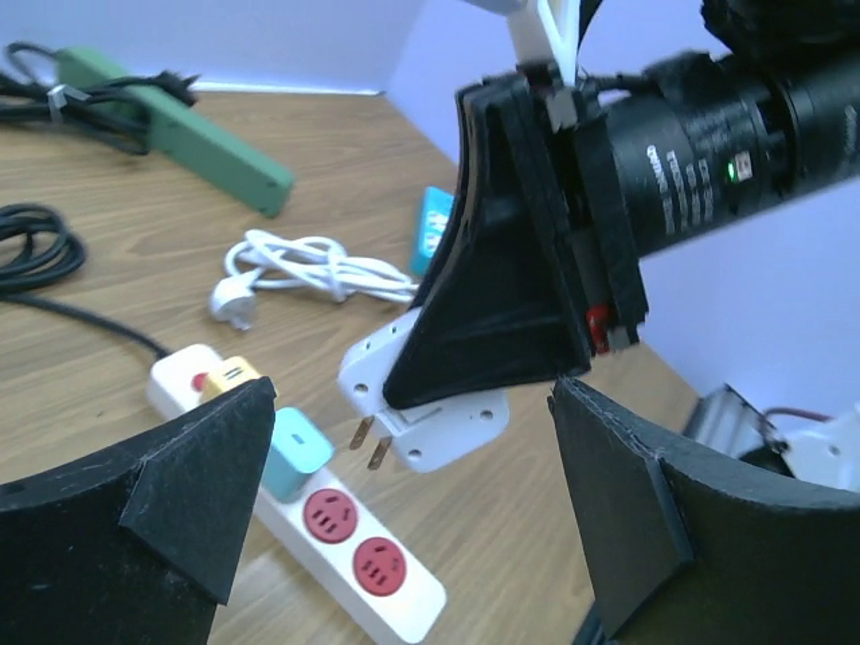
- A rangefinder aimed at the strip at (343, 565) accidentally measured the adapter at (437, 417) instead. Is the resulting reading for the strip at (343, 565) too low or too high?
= too low
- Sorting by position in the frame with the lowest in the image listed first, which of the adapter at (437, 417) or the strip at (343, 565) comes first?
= the strip
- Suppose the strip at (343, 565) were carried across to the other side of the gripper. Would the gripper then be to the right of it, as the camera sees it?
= no
